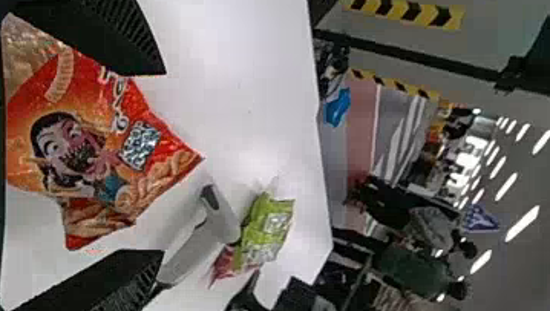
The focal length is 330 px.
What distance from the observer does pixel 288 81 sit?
0.63 m

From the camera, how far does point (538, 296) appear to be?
14.456ft

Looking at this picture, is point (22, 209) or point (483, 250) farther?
point (483, 250)

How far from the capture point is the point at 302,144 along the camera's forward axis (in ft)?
3.03

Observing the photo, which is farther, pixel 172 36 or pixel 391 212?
pixel 391 212

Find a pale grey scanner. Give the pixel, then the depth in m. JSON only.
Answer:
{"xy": [219, 213], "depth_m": 0.501}

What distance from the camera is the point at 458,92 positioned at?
2.37 meters

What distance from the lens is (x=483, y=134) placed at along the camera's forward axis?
1078.3cm

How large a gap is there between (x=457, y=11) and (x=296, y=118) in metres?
1.90

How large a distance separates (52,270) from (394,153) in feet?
22.78

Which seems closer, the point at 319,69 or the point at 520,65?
the point at 520,65

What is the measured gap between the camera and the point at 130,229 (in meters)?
0.44

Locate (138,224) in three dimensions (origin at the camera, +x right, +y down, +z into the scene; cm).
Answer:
(-18.3, 9.3, 44.8)

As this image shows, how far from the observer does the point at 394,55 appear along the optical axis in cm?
155.1

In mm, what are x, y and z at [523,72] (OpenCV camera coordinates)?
(1013, -338, 1323)

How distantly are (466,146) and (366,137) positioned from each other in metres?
8.31

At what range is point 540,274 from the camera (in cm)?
465.6

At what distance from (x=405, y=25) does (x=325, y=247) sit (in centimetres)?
163.6
